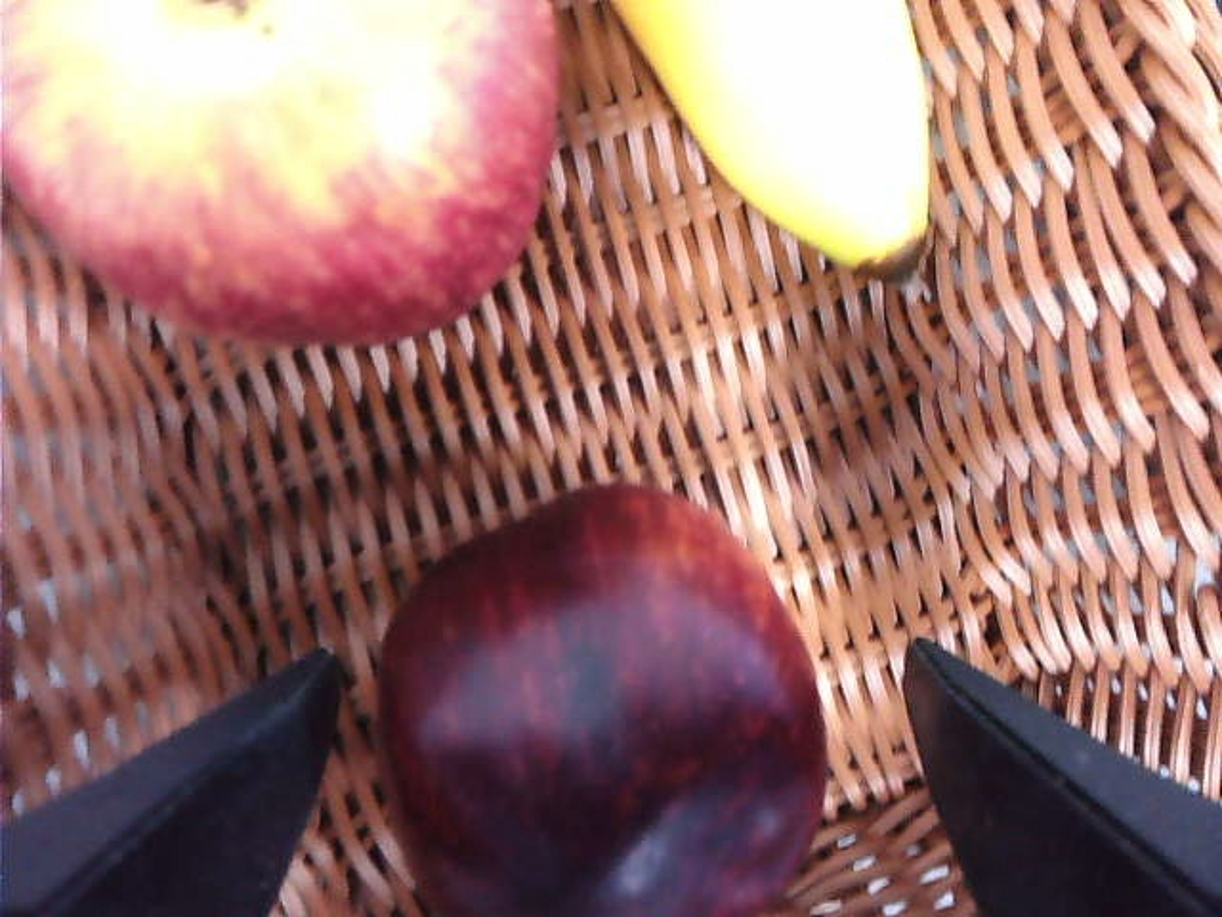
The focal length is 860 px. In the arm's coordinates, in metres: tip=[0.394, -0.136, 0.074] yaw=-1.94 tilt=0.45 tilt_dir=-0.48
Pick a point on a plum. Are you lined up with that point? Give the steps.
Plum: at (602, 705)
Spot straight below the gripper: (632, 667)
Gap right in the image: about -0.005 m
Gap up in the image: about -0.001 m
Image right, in the arm's axes = (cos(yaw), sin(yaw)) = (cos(-1.94), sin(-1.94)) = (-0.361, -0.933)
Image up, in the arm's axes = (-sin(yaw), cos(yaw)) = (0.933, -0.361)
Move = gap right * image right + gap up * image up = -0.005 * (-0.361, -0.933) + (-0.001) * (0.933, -0.361) = (0.001, 0.005) m
New position = tip + move = (0.394, -0.136) + (0.001, 0.005) = (0.395, -0.131) m
Distance to move = sqrt(0.001^2 + 0.005^2) = 0.005 m
Lined up (within 0.02 m)? 0.005 < 0.02, so yes
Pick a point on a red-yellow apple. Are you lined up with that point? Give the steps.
Red-yellow apple: at (270, 161)
Spot straight below the gripper: (632, 667)
Gap right in the image: about -0.040 m
Gap up in the image: about 0.059 m
Image right, in the arm's axes = (cos(yaw), sin(yaw)) = (cos(-1.94), sin(-1.94)) = (-0.361, -0.933)
Image up, in the arm's axes = (-sin(yaw), cos(yaw)) = (0.933, -0.361)
Move = gap right * image right + gap up * image up = -0.040 * (-0.361, -0.933) + 0.059 * (0.933, -0.361) = (0.069, 0.016) m
New position = tip + move = (0.394, -0.136) + (0.069, 0.016) = (0.463, -0.120) m
Distance to move = sqrt(0.069^2 + 0.016^2) = 0.071 m
Lined up (within 0.02 m)? 0.071 >= 0.02, so no
